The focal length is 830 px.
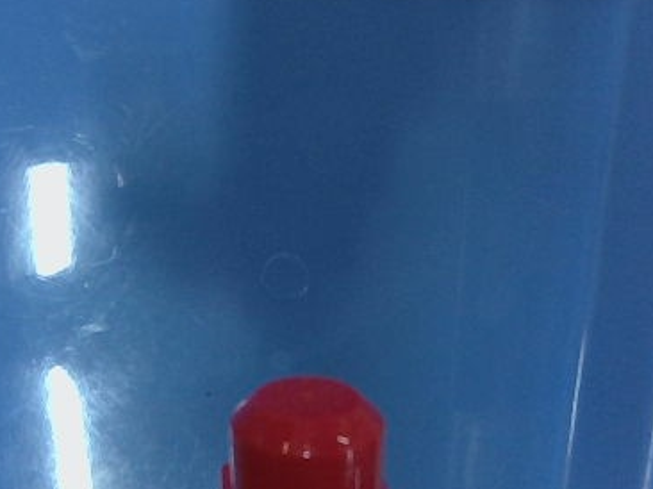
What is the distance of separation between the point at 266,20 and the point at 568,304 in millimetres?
143

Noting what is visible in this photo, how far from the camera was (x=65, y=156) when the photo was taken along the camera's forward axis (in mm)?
256

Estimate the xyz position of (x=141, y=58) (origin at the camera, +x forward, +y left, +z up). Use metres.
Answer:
(0.255, 0.057, 0.058)

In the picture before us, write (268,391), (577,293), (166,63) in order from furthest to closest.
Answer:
(577,293) → (166,63) → (268,391)

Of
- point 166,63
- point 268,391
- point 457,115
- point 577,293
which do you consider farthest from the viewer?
point 577,293

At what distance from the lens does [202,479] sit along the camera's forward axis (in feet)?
0.937

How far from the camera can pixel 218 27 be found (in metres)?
0.257

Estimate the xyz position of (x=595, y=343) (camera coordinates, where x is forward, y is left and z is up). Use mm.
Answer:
(302, -94, -35)

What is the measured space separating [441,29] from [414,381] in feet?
0.389

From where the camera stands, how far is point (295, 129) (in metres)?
0.268

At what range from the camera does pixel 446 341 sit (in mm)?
293

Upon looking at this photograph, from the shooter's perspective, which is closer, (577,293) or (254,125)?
(254,125)

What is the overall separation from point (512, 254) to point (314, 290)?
0.069 meters

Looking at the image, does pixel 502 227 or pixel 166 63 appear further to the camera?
pixel 502 227

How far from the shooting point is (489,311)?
29.4cm

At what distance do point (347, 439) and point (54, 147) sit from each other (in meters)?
0.163

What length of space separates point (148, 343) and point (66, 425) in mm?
40

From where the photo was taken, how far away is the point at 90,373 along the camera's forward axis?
27.1 centimetres

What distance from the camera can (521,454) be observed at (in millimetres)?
308

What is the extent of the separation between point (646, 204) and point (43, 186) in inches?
7.64

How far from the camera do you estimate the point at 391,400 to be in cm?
29.3

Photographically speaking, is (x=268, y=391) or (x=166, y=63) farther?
(x=166, y=63)

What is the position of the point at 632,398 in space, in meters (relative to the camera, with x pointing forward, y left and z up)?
(0.289, -0.102, -0.052)
